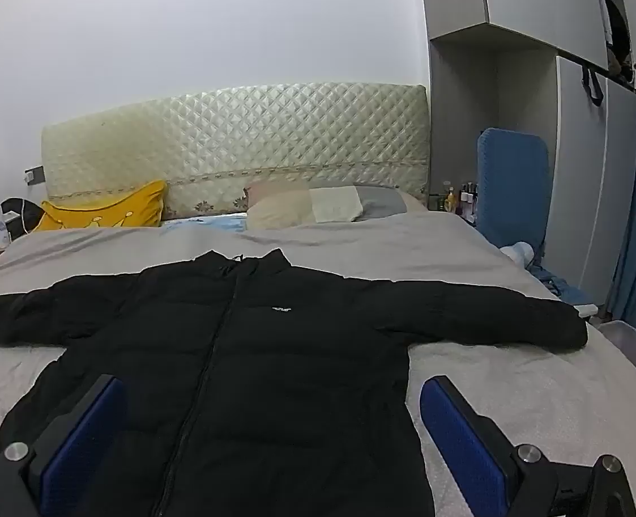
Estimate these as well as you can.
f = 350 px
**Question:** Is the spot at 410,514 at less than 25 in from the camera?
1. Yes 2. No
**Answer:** 1. Yes

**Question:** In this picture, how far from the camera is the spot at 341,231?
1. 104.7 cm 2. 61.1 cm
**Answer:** 1. 104.7 cm

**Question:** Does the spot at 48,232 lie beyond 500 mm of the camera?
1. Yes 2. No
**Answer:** 1. Yes

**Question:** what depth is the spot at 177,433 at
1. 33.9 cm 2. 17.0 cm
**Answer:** 1. 33.9 cm

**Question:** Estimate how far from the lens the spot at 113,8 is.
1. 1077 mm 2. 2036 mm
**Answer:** 1. 1077 mm

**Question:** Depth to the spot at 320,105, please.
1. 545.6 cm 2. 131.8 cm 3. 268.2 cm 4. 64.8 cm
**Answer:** 2. 131.8 cm

